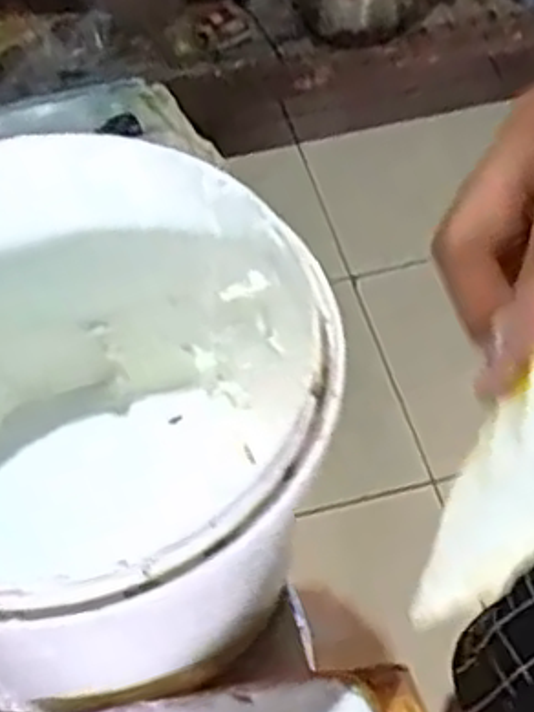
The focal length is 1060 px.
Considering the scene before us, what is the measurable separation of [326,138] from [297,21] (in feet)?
0.701

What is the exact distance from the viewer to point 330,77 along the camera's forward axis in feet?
5.792

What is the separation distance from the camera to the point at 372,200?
1.756m

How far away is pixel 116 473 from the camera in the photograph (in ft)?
1.878

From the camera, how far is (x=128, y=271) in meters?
0.524

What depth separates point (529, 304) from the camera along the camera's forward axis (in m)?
0.300

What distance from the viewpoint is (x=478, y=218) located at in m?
0.329

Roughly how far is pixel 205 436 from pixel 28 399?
10.0 cm

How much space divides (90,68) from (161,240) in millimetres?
1325

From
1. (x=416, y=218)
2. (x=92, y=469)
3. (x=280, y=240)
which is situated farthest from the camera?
(x=416, y=218)

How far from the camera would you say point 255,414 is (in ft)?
1.815

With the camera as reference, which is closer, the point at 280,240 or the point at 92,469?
the point at 280,240

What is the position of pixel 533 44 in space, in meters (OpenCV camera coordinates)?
(0.434, -0.505, 1.806)

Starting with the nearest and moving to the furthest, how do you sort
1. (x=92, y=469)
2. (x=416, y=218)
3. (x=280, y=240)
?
1. (x=280, y=240)
2. (x=92, y=469)
3. (x=416, y=218)

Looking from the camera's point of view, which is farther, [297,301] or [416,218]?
[416,218]

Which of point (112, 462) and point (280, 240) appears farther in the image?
point (112, 462)

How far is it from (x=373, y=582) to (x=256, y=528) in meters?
1.095

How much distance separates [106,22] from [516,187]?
4.827 feet

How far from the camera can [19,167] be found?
1.559 ft

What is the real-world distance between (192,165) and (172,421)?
0.545 ft

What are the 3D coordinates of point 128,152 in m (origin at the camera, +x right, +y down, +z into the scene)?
(-0.061, -0.088, 0.474)

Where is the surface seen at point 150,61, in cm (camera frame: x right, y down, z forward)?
(-18.7, -46.8, 174.5)

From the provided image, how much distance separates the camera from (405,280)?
1.707 m
